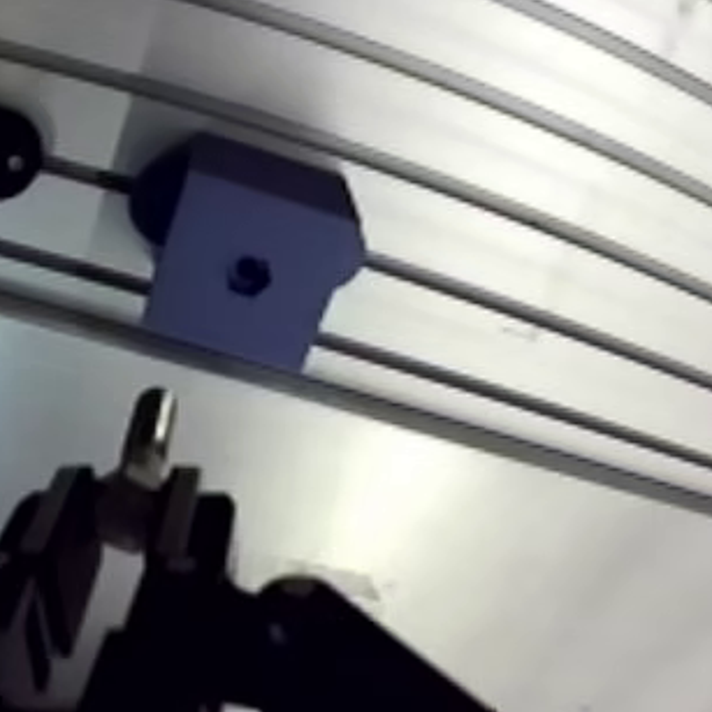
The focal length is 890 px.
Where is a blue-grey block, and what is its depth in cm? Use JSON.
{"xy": [246, 219], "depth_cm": 35.9}
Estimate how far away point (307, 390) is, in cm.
47.9
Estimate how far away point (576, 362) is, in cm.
48.0
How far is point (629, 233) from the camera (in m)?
0.439
